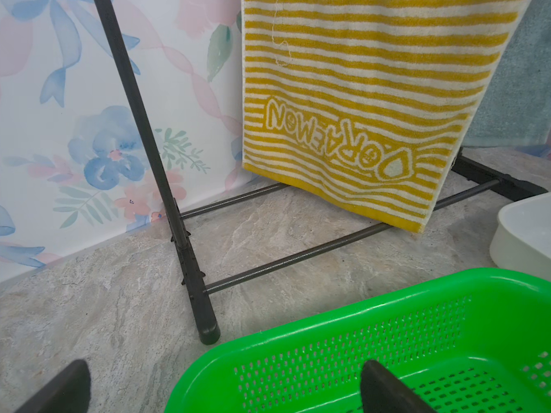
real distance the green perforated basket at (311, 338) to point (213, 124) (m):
0.43
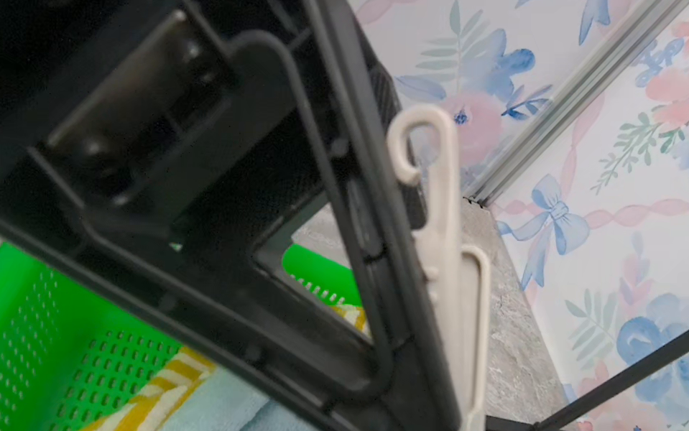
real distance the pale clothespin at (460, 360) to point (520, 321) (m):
0.63
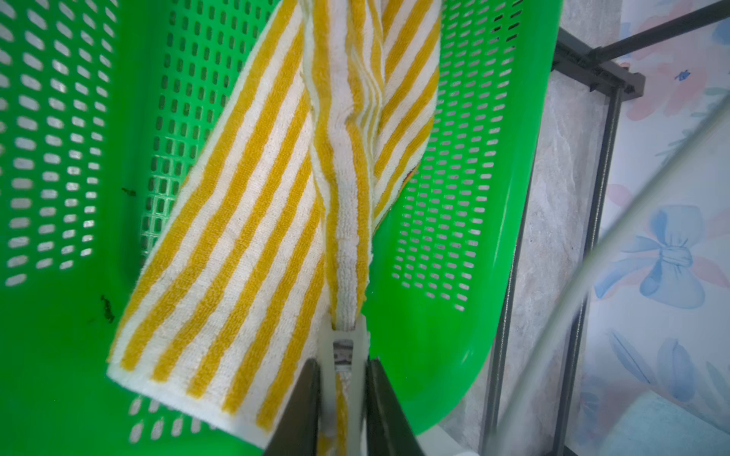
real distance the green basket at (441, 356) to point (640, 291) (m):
0.48
